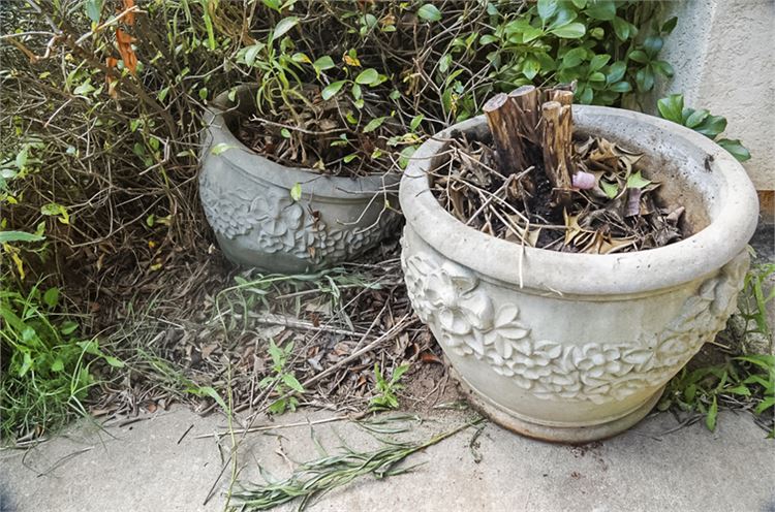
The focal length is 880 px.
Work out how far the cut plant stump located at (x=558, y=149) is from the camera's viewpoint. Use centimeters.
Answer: Maybe 120.4 cm.
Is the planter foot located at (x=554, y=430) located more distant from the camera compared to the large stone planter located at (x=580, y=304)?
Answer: Yes.
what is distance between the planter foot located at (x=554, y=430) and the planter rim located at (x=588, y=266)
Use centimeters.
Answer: About 34.3 cm, straight-line.
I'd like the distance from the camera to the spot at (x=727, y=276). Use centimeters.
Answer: Approximately 110.7 cm.
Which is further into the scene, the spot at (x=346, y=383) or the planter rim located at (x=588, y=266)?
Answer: The spot at (x=346, y=383), I'd say.
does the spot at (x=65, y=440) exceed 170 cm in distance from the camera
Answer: No.
